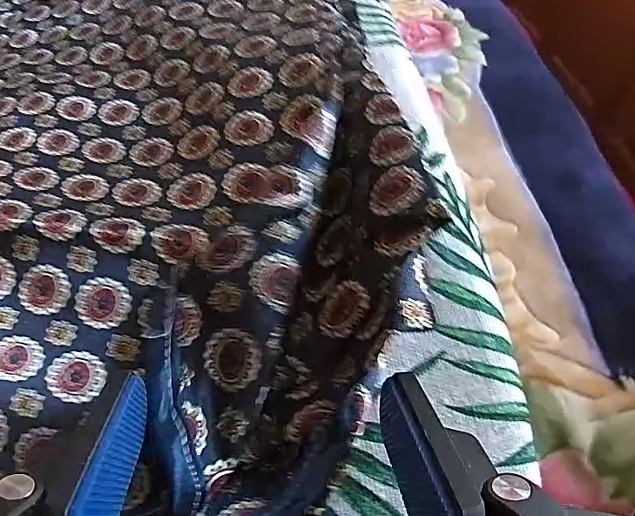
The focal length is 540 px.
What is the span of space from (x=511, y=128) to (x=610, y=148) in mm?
770

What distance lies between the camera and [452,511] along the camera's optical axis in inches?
2.97

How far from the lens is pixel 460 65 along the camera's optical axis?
29.77 inches

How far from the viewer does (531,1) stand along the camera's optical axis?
4.946ft

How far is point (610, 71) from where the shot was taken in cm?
118.6

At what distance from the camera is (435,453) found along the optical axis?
88mm

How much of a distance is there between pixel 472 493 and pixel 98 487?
0.060 metres

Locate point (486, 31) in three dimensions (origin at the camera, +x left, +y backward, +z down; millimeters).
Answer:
(-292, -839, -377)

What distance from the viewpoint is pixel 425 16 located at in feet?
2.830

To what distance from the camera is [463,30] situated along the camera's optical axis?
0.838 metres

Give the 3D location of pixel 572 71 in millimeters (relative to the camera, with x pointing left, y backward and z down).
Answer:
(-727, -1358, -513)

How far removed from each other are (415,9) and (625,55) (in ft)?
2.030

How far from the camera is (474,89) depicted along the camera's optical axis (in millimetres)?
716

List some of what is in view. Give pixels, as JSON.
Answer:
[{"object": "floral blanket", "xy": [572, 351]}]
